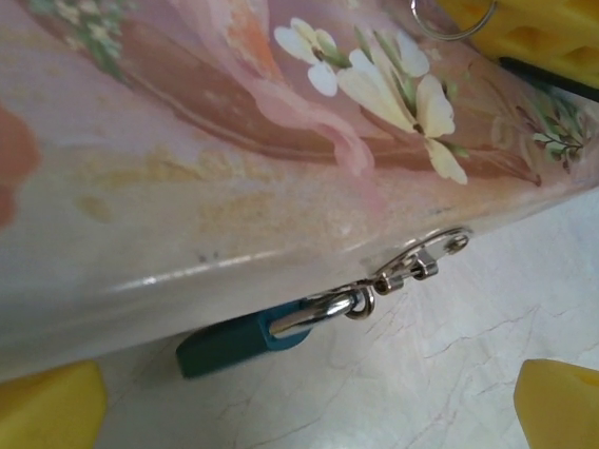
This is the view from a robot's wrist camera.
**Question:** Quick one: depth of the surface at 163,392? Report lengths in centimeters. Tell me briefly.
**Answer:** The surface at 163,392 has a depth from the camera of 11.0 centimeters.

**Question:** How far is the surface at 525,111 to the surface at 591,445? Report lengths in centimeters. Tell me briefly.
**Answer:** The surface at 525,111 and the surface at 591,445 are 6.7 centimeters apart.

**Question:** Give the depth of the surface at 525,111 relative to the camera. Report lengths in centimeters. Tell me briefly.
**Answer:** The surface at 525,111 lies at roughly 9.1 centimeters from the camera.

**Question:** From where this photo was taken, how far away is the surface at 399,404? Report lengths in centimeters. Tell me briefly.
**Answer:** Along the camera's viewing axis, the surface at 399,404 is 15.1 centimeters out.

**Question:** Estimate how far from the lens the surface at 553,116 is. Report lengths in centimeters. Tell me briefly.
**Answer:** In this image, the depth of the surface at 553,116 is roughly 9.8 centimeters.

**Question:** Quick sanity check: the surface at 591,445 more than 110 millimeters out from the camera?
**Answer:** no

